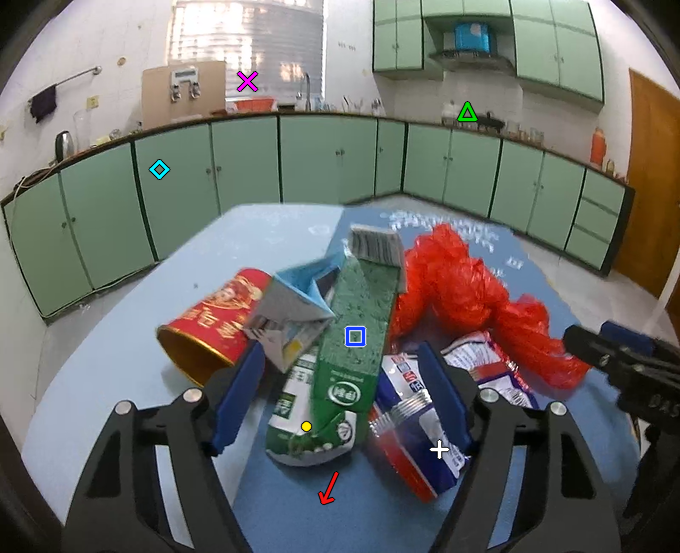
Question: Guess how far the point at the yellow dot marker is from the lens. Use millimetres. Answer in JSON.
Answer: {"value_mm": 106}

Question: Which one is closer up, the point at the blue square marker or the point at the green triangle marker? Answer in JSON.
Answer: {"value": "point at the blue square marker"}

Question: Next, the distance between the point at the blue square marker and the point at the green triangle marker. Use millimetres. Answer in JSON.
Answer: {"value_mm": 2923}

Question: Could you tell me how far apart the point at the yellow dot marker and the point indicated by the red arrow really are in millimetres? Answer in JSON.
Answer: {"value_mm": 51}

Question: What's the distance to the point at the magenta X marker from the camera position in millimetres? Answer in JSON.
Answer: {"value_mm": 1509}

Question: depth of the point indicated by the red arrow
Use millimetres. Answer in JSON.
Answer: {"value_mm": 100}

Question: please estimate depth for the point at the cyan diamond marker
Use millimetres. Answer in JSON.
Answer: {"value_mm": 1014}

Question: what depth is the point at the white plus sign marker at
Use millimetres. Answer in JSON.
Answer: {"value_mm": 98}

